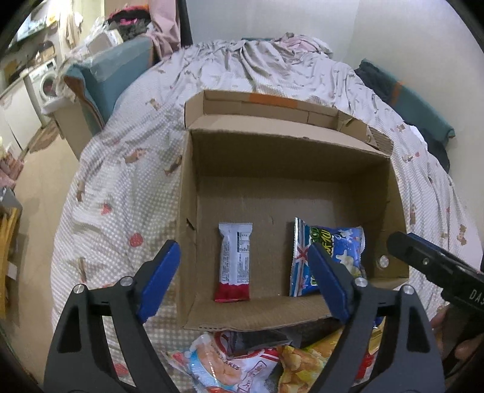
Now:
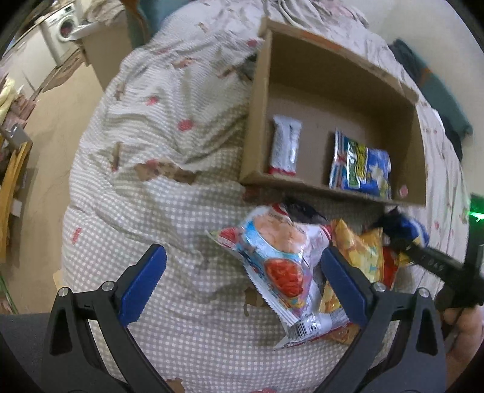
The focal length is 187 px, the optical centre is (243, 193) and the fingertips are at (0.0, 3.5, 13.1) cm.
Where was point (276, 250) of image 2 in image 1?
[215, 380]
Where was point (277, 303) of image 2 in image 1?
out of view
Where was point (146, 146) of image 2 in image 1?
[103, 265]
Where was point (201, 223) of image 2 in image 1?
[157, 343]
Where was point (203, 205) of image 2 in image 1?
[157, 328]
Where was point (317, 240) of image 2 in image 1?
[258, 368]
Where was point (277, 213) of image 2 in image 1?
[217, 347]
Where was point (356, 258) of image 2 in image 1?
[305, 376]
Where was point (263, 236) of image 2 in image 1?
[204, 366]
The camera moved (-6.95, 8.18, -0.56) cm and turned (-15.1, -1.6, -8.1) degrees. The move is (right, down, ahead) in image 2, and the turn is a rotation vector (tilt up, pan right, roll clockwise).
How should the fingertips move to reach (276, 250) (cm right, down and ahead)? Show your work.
In image 1: (215, 380)
Lens distortion: too large to triangulate
Depth ≈ 14.3 cm
Right of the camera ≈ 2.7 cm
Down from the camera ≈ 4.6 cm
Offset = (right, down, depth) - fingertips = (2.7, 4.6, 14.3) - (0.0, 3.5, 13.1) = (2.7, 1.1, 1.2) cm
Is that point where the fingertips would close? maybe
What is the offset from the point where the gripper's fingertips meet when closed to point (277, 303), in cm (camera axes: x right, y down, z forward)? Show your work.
In image 1: out of view, so can't triangulate
Depth ≈ 13.2 cm
Right of the camera ≈ 2.8 cm
Down from the camera ≈ 9.0 cm
Offset = (right, down, depth) - fingertips = (2.8, 9.0, 13.2) - (0.0, 3.5, 13.1) = (2.8, 5.5, 0.1) cm
Is that point where the fingertips would close? no
